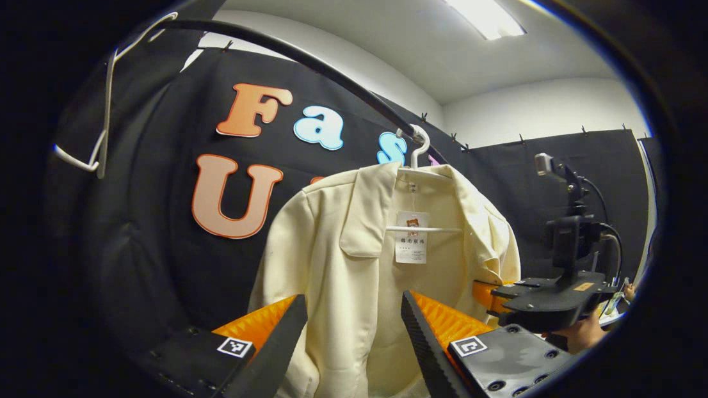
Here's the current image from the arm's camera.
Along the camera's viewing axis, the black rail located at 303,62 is 6.7in out.
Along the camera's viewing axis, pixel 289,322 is 4.0in out.
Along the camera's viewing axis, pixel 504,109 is 75.7in out.
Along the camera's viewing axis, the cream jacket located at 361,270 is 9.8in out.
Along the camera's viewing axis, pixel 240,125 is 26.0in out.
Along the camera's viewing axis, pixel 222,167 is 24.2in out.
